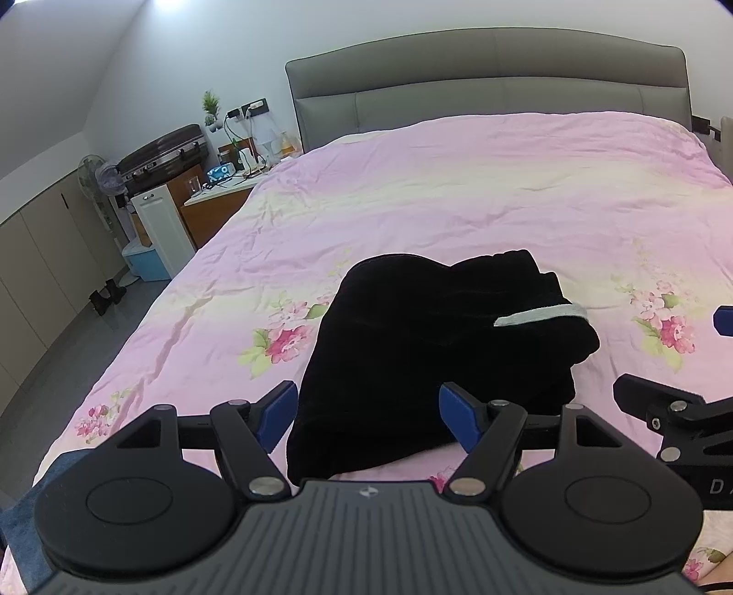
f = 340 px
The z-distance from the camera to pixel (319,183) is 93.4 cm.
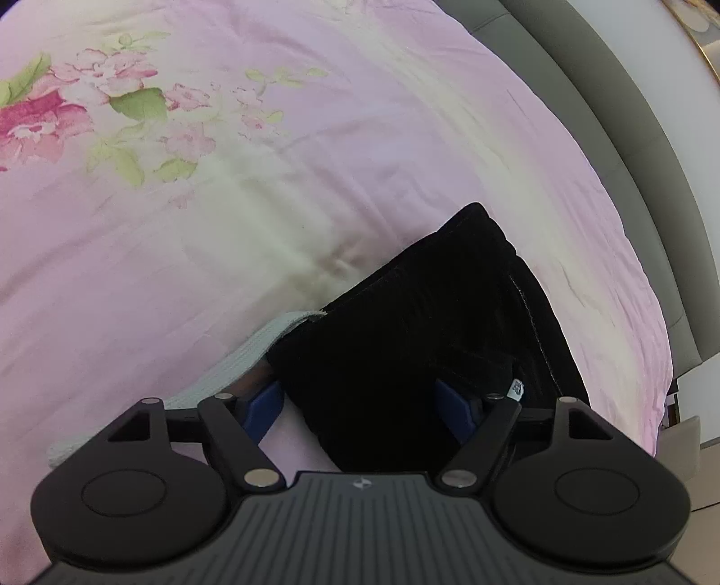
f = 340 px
The z-distance from the camera to pixel (128,455) is 5.7 cm.
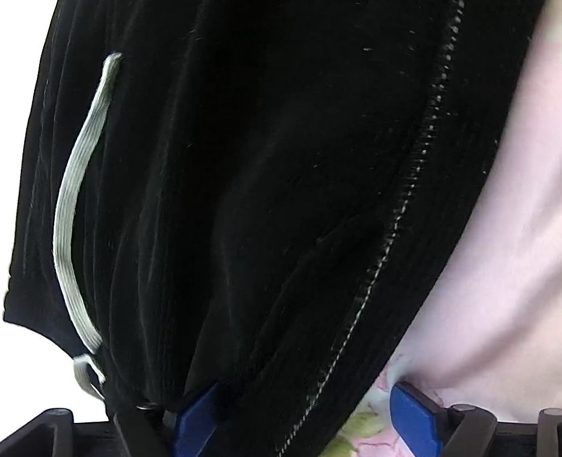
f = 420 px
The z-distance from the camera to pixel (222,9) is 15.6 cm.
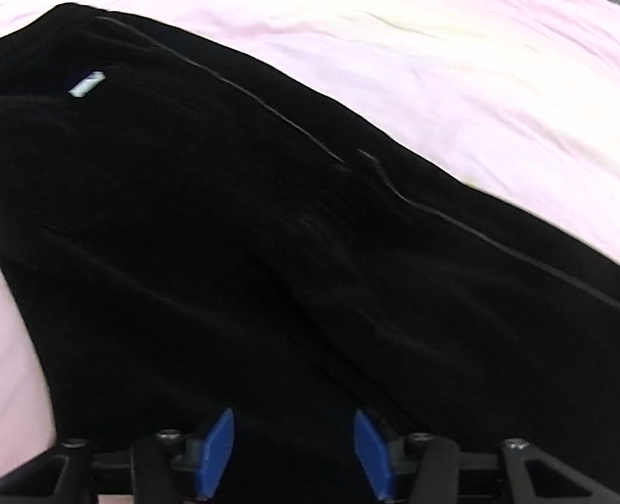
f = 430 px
The z-distance from the camera to pixel (568,72) is 43.1 cm.
